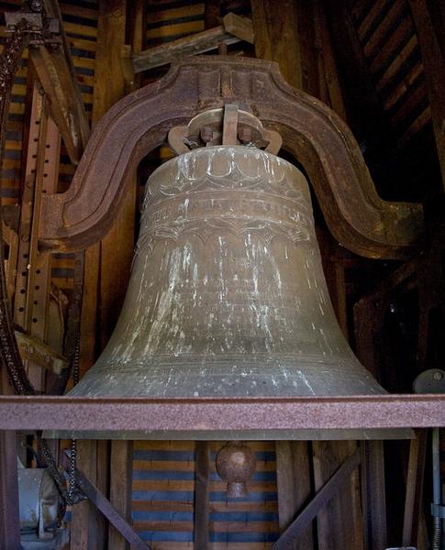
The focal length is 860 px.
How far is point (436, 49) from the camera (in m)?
2.96
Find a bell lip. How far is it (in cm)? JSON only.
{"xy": [239, 434], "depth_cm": 274.8}
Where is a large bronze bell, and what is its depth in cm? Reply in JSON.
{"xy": [228, 294], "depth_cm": 259.5}
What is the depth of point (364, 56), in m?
3.90
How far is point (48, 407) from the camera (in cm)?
195.5
